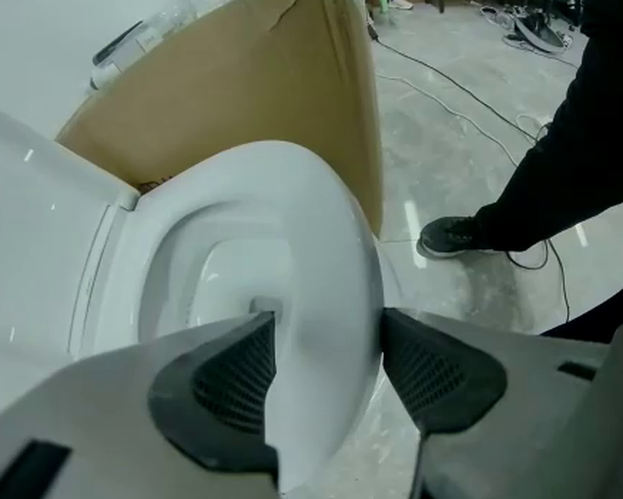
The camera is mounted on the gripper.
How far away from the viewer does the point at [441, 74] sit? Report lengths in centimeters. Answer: I'd say 79.9 cm.
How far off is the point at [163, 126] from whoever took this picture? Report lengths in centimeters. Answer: Somewhere near 25.5 cm.
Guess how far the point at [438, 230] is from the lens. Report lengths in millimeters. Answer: Roughly 563 mm from the viewpoint.
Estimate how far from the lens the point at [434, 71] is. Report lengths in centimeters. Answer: It's roughly 82.0 cm from the lens.
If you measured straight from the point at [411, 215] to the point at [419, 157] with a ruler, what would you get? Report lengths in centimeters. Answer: Close to 25.5 cm.
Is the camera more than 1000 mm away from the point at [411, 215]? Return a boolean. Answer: false
